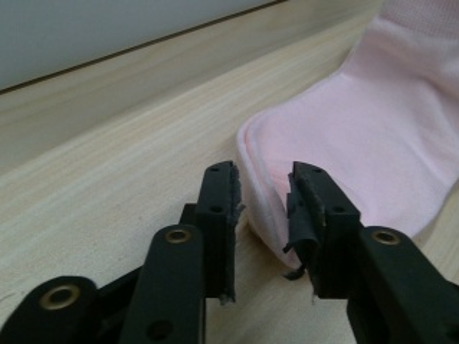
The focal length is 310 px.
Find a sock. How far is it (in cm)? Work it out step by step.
Position in the image: (429, 97)
Endpoints: (347, 59), (451, 186)
Size in the image = sqrt((451 - 347)^2 + (186 - 59)^2) = 164 px
Physical size ≈ 8.7 cm
Distance from the camera = focal length * physical size / size in the image = 310 * 8.7 / 164 = 16.4 cm
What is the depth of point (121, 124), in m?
0.144
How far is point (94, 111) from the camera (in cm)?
14.6
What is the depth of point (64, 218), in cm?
11.4
